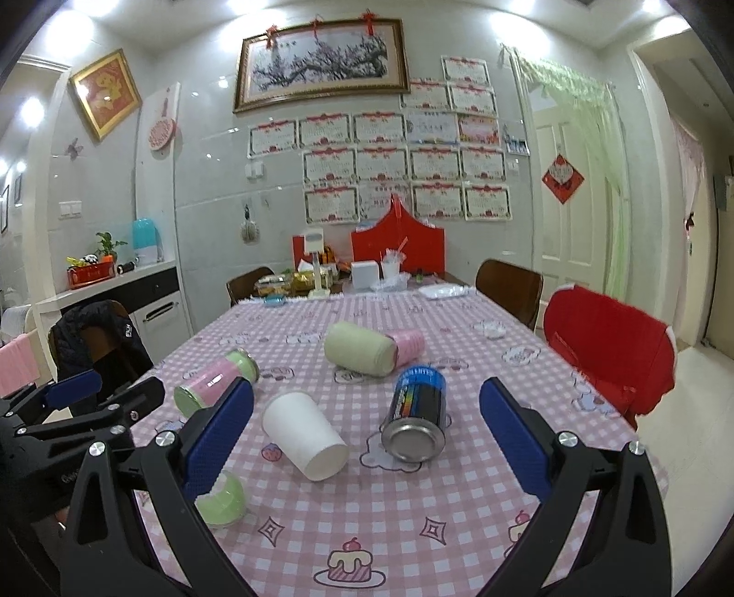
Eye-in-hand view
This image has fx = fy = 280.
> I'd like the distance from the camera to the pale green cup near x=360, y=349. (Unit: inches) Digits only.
17
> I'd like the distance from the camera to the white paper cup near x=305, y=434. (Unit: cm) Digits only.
25
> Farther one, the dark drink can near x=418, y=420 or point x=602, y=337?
point x=602, y=337
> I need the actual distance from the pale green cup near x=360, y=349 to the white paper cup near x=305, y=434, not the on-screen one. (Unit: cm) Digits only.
19
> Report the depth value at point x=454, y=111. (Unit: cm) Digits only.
120
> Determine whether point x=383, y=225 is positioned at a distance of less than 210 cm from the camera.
Yes.
